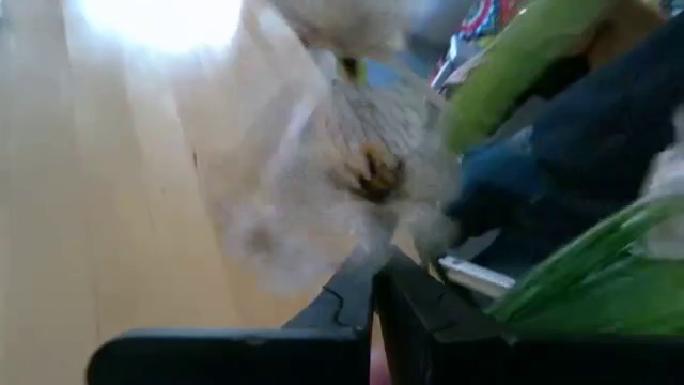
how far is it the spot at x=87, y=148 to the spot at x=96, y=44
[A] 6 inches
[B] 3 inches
A
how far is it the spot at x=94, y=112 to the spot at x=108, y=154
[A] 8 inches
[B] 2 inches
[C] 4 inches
B
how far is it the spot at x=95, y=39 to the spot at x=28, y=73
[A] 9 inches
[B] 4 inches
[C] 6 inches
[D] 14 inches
B
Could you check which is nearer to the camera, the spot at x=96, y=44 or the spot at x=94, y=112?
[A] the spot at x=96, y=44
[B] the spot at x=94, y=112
B
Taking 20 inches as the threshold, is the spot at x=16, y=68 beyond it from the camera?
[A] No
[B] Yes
A
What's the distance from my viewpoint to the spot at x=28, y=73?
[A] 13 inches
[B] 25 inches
A
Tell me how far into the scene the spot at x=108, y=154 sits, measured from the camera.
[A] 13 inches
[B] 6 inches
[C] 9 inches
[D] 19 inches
A
